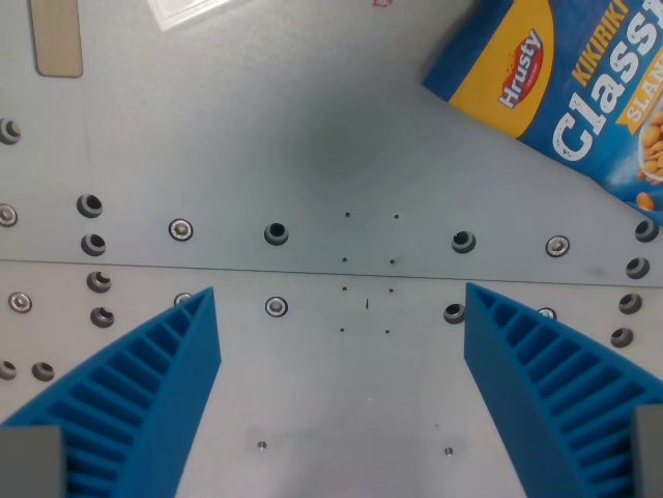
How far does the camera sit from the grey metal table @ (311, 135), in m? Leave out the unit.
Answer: 0.434
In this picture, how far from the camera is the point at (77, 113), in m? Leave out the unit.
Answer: 0.425
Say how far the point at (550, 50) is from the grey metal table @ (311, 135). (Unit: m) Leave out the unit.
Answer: 0.161
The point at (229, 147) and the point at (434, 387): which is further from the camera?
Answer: point at (434, 387)
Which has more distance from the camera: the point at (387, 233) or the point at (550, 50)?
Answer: point at (387, 233)
